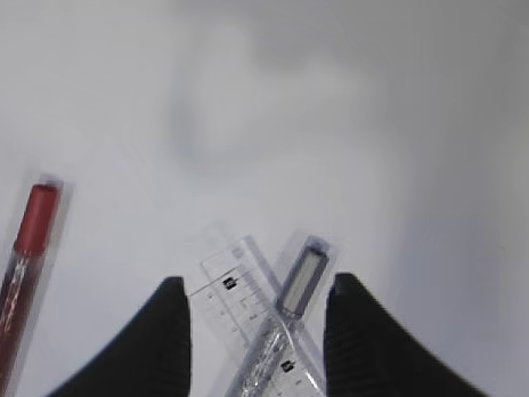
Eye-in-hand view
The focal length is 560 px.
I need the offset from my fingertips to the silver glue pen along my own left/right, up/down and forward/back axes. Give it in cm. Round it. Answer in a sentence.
To touch the silver glue pen, the robot must shift its gripper 0 centimeters to the right, 11 centimeters down and 10 centimeters forward.
